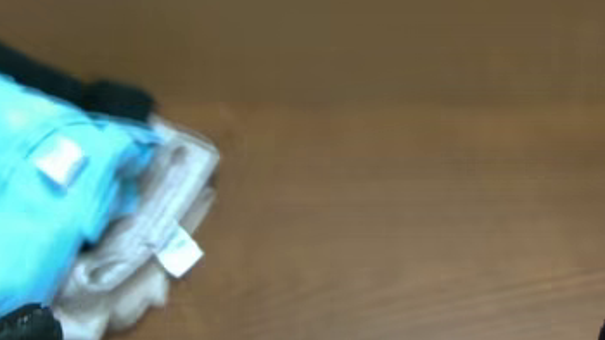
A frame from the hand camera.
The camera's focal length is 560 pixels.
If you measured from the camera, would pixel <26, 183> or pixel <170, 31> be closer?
Pixel <26, 183>.
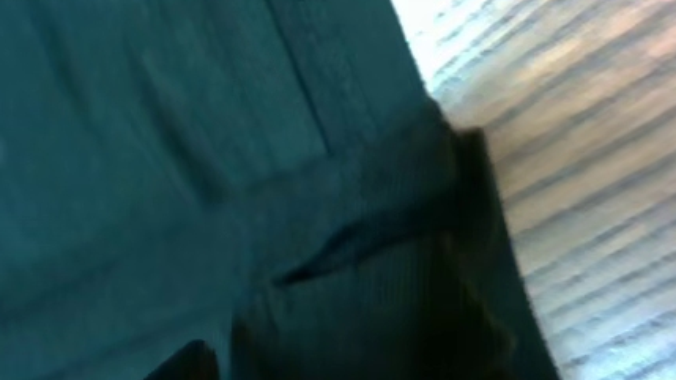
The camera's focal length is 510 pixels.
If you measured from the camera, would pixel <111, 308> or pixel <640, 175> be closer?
Pixel <640, 175>.
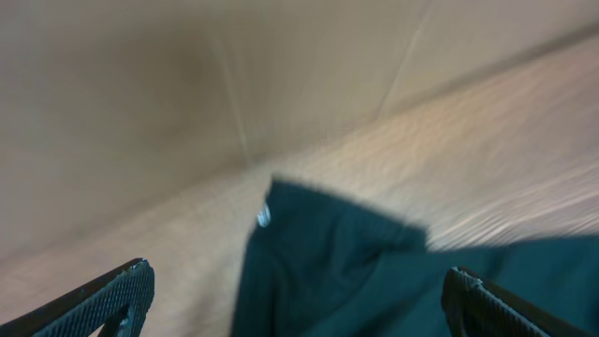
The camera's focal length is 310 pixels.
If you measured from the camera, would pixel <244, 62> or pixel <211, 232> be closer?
Pixel <244, 62>.
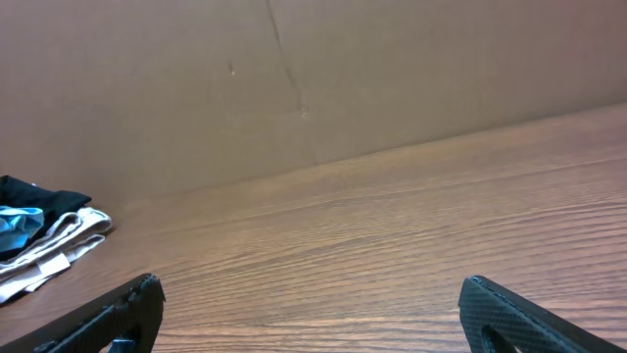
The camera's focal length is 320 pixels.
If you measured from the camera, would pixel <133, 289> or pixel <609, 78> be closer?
Pixel <133, 289>.
